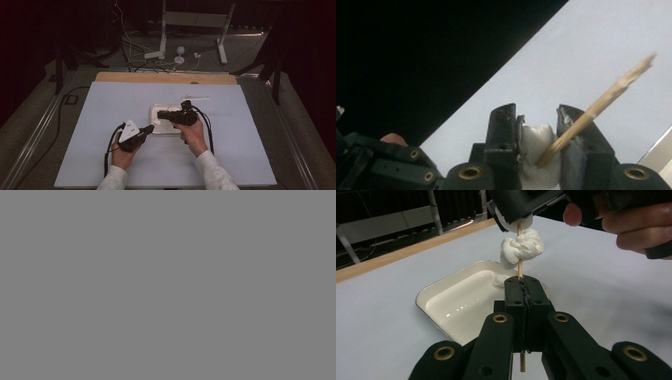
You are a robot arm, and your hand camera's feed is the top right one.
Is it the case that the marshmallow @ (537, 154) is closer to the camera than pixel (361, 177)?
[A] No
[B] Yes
B
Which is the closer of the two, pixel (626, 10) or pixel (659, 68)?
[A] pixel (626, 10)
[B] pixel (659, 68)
B
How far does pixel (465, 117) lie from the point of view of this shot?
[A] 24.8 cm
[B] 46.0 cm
B
